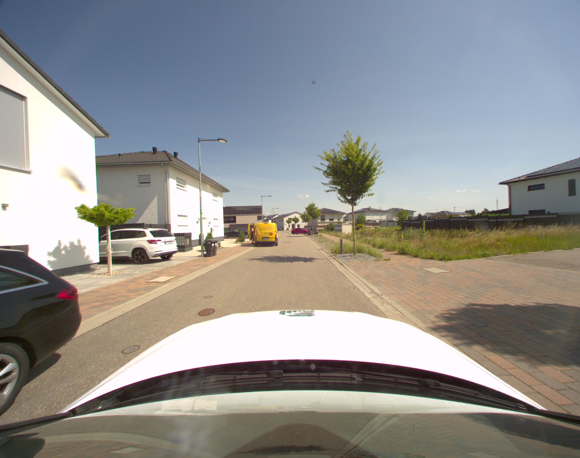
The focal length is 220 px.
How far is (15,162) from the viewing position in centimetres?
647

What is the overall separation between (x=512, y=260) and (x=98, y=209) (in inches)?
568

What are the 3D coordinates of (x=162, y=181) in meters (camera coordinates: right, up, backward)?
(-8.79, 3.03, -14.47)

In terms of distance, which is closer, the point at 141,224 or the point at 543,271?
the point at 543,271

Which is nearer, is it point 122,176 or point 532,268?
point 532,268

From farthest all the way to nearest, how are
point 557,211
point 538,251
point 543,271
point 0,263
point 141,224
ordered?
point 557,211 → point 141,224 → point 538,251 → point 543,271 → point 0,263

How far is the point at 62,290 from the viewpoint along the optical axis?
2308 mm

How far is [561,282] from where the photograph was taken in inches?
194

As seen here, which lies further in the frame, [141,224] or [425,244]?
[141,224]

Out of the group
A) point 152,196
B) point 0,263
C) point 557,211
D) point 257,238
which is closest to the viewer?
point 0,263

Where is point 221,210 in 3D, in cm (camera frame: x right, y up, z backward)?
(-819, 188, -2445)

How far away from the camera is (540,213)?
25462mm

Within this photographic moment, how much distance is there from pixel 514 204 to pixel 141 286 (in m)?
39.3

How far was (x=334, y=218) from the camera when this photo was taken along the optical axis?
76.6 meters

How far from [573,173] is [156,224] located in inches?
1572

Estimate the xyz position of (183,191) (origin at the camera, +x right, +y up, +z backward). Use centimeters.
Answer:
(-830, 268, -1628)

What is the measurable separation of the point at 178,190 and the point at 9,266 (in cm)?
1491

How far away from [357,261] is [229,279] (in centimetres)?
541

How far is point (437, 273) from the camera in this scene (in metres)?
6.42

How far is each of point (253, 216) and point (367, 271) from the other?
6618 cm

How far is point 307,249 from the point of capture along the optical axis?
15.8m

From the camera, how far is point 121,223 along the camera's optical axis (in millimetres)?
7747

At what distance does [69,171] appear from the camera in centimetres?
786
